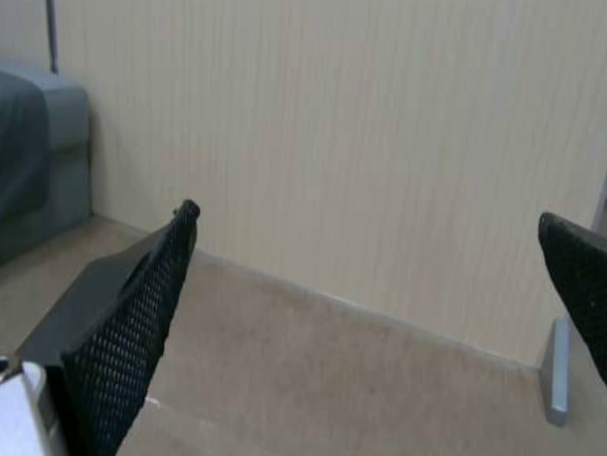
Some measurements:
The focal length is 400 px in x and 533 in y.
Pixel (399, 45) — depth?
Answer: Looks like 85 cm.
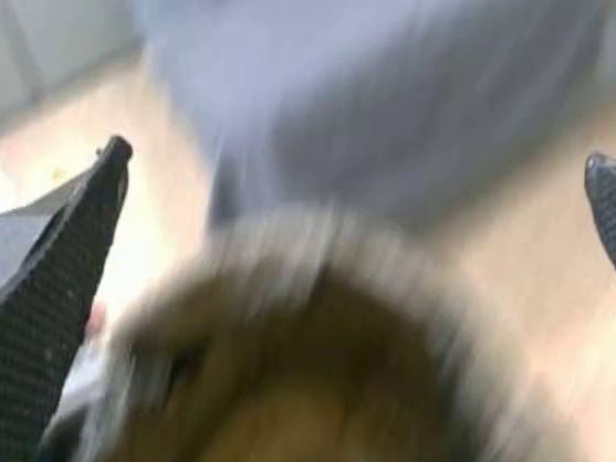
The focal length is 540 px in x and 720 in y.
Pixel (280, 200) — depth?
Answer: Looks like 70 cm.
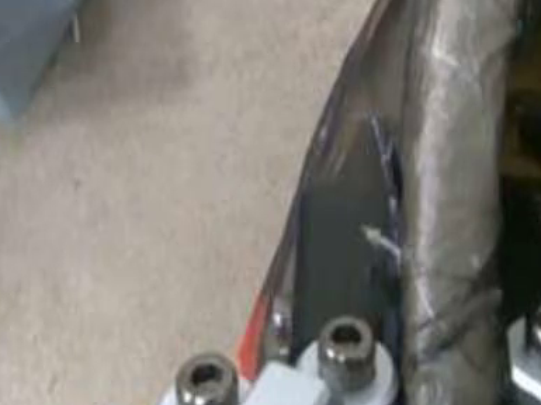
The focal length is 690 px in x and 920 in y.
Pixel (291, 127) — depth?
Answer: Looks like 56 cm.
